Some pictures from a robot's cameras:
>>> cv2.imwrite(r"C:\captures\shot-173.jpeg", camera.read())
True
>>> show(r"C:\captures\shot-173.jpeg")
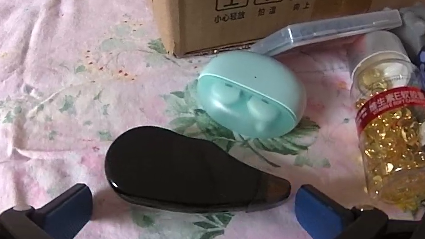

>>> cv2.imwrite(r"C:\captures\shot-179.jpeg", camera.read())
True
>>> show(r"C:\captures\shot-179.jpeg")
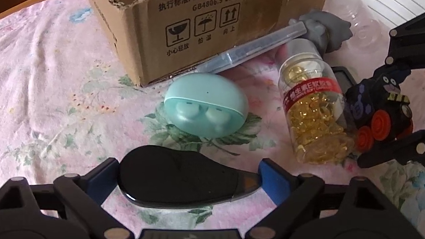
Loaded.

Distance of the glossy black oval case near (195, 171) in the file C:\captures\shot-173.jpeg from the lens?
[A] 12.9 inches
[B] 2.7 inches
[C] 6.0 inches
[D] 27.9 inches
C
